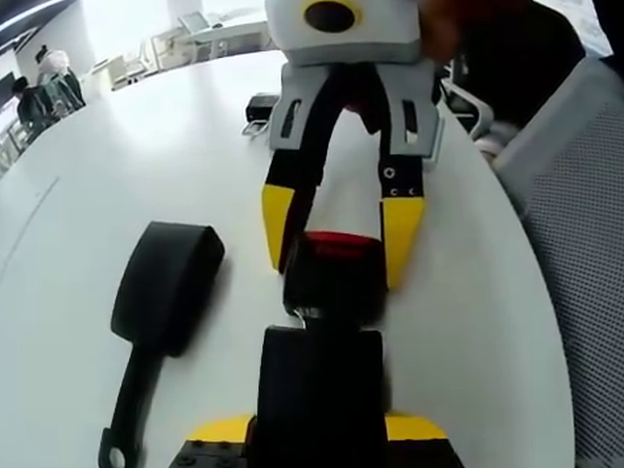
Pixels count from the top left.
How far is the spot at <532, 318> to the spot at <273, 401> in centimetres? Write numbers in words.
sixteen centimetres

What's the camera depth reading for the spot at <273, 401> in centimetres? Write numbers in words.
nine centimetres

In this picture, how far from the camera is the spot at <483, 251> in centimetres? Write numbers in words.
seventeen centimetres

